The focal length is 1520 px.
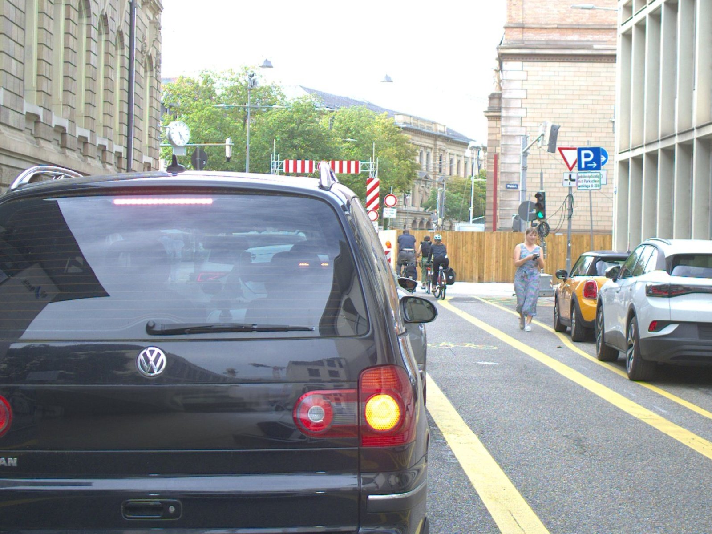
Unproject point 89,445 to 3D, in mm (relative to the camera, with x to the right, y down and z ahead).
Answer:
(-827, 549, 4715)

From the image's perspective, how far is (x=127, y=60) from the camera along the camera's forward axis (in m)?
43.6

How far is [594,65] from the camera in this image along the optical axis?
210ft

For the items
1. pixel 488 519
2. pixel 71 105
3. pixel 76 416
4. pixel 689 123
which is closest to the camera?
pixel 76 416

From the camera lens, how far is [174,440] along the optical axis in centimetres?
470

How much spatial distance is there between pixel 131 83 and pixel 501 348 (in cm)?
2708

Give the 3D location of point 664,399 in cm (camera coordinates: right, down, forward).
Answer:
(310, 133, 1538)

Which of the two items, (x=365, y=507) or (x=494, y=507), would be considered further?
(x=494, y=507)

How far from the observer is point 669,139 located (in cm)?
4084

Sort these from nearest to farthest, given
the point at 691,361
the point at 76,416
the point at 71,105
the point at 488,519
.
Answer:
1. the point at 76,416
2. the point at 488,519
3. the point at 691,361
4. the point at 71,105

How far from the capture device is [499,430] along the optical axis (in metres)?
12.2

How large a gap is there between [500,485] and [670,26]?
33.1 m

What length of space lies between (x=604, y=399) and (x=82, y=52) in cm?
2402

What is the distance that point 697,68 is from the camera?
36905mm

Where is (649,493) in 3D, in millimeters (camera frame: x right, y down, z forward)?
(1802, 1379, 9382)

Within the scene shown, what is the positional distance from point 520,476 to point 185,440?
545 centimetres

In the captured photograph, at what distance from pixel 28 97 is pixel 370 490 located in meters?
26.5

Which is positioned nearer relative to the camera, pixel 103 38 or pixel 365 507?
pixel 365 507

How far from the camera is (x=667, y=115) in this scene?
1607 inches

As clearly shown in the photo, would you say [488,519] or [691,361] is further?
[691,361]

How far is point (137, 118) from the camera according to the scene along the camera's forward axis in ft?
152

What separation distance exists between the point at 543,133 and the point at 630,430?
172 ft

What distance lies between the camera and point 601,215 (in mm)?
64194
